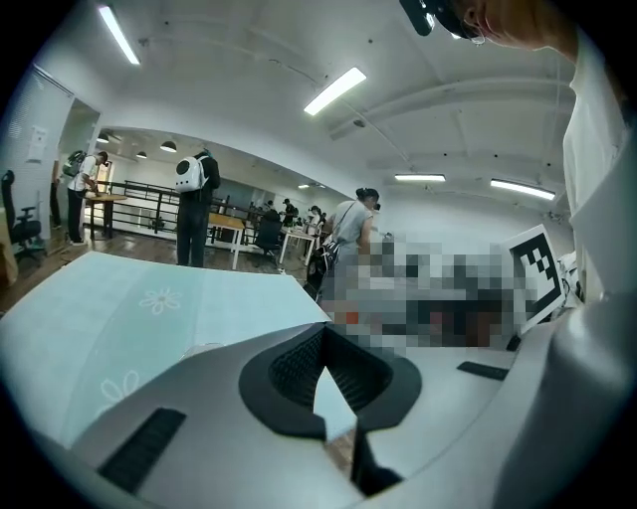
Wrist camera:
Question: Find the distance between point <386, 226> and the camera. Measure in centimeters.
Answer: 473.6 centimeters

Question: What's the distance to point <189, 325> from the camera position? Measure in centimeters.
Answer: 33.3 centimeters

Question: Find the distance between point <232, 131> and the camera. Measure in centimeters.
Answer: 217.5 centimeters

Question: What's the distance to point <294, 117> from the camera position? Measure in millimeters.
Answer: 2615 millimeters

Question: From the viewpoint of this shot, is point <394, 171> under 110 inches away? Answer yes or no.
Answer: No

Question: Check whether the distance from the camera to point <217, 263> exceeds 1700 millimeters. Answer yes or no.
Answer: Yes

